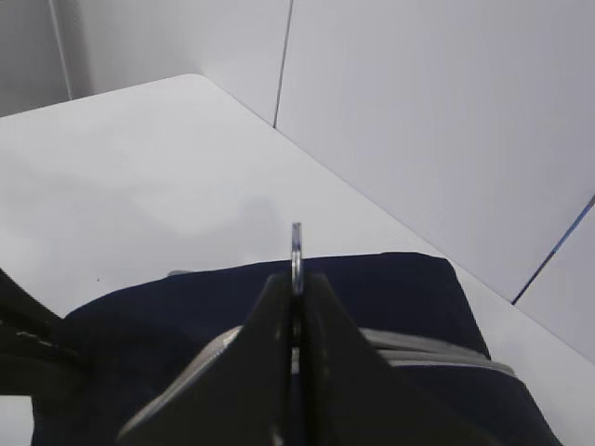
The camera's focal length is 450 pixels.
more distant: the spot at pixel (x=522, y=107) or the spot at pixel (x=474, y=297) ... The spot at pixel (x=474, y=297)
